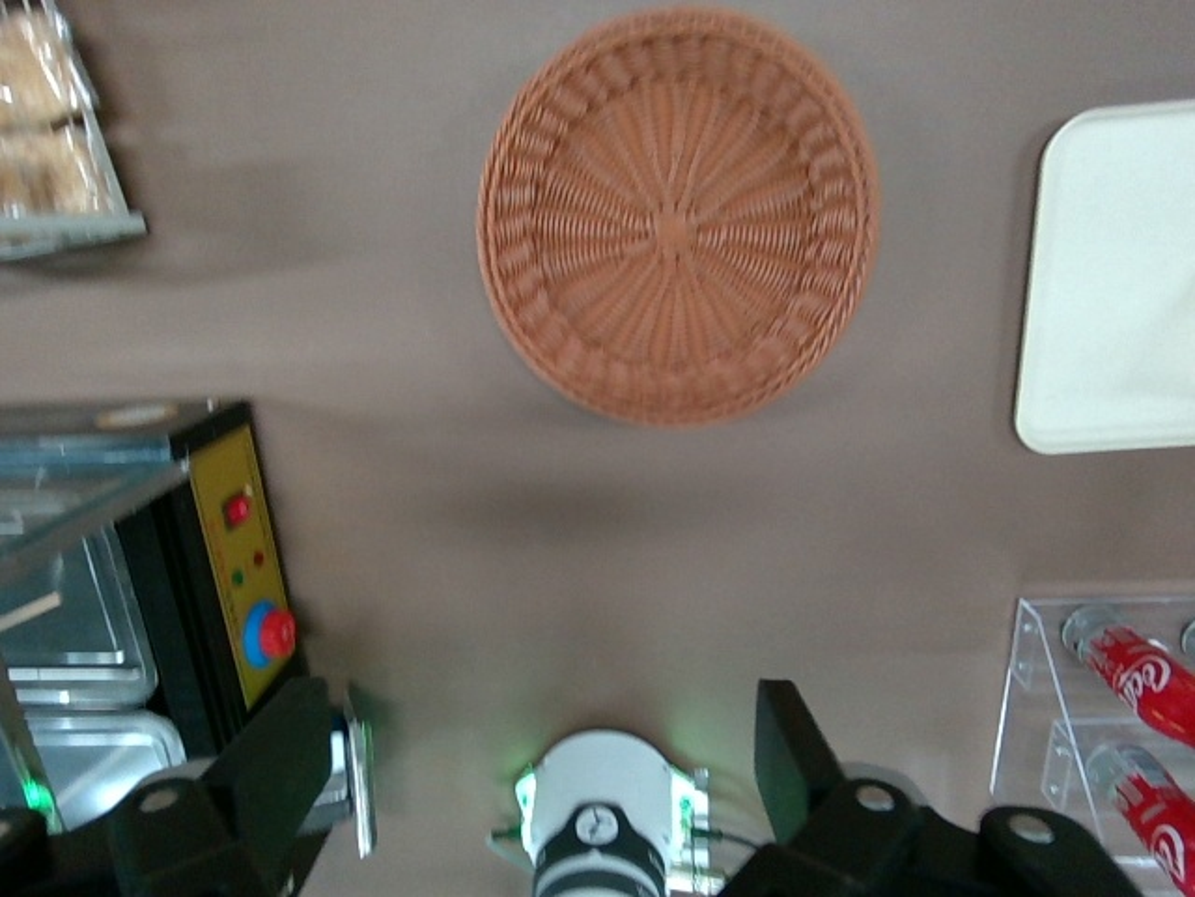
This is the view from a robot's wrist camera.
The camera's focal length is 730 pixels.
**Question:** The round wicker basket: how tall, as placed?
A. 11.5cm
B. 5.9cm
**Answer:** B.

